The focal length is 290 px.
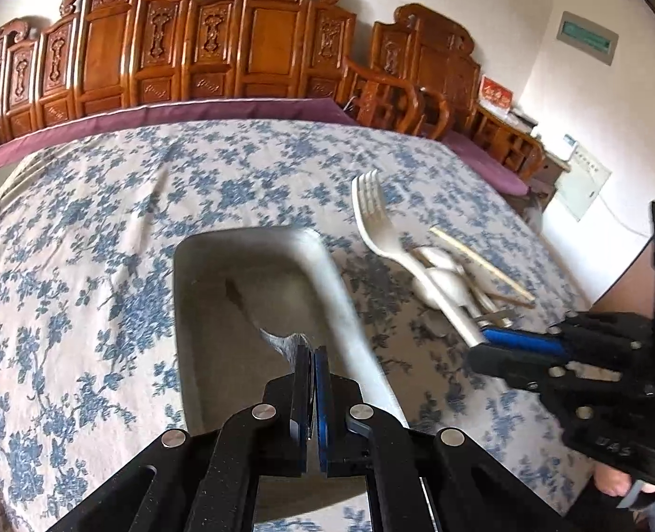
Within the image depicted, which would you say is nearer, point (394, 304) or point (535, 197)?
point (394, 304)

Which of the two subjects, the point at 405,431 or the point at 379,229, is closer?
the point at 405,431

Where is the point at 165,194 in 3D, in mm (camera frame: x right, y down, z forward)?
(-209, -96, 328)

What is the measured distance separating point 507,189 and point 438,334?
41.84 inches

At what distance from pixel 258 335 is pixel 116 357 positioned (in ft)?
0.408

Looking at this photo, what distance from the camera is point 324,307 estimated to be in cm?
26.5

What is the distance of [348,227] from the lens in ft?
1.170

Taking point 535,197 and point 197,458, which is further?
point 535,197

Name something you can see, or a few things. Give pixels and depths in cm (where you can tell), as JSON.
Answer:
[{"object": "metal fork", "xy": [293, 345]}, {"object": "table", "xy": [53, 268]}, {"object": "metal tray", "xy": [224, 378], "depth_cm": 19.8}]

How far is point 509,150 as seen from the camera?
119.8 cm

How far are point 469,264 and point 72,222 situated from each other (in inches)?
20.90

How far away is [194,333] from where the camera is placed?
0.706 feet

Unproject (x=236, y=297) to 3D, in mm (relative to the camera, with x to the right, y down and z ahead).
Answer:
(-81, 28, 249)

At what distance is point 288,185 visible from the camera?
39.3 centimetres

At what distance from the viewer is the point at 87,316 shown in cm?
19.3

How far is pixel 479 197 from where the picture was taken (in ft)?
1.806

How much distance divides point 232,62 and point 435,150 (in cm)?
86.4

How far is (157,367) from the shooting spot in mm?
187
